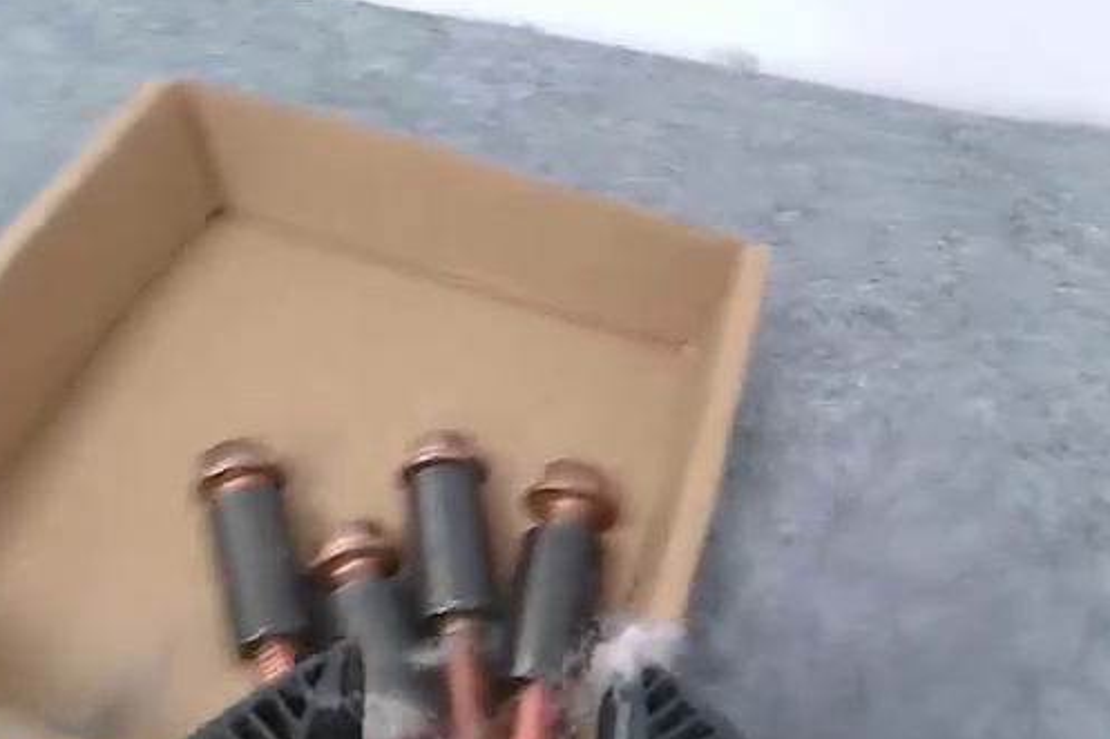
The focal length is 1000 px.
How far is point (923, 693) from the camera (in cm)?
21.0
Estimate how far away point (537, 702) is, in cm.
19.1
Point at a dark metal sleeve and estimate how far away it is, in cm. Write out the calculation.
Pixel: (266, 597)
Edge pixels: (221, 574), (293, 556)
Span in pixels = √((293 − 221)² + (574 − 556)²) = 74 px
True span ≈ 1.4 cm
Distance from the camera = focal length × true span ÷ span in pixels = 1000 × 1.4 ÷ 74 = 18.9 cm
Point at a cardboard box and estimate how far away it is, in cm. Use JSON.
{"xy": [300, 280], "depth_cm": 26.0}
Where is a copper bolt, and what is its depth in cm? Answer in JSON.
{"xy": [465, 630], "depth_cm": 19.8}
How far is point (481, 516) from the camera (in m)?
0.210
